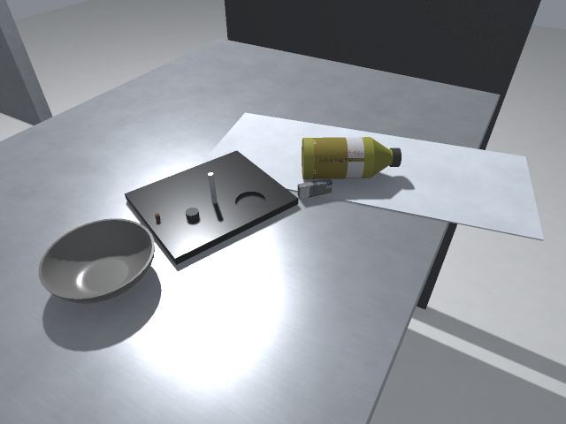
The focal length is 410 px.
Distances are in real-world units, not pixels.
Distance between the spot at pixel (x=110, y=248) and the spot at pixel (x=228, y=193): 7 inches
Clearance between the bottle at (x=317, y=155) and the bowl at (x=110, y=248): 10 inches
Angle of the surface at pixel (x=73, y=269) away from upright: 55°
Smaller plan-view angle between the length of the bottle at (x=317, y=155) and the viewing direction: 89°
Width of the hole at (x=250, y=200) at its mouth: 2 inches
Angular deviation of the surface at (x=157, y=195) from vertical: 90°
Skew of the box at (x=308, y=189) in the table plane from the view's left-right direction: 17°
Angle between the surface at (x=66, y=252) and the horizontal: 58°
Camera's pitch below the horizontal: 40°
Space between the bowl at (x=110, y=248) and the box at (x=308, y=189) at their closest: 9 inches
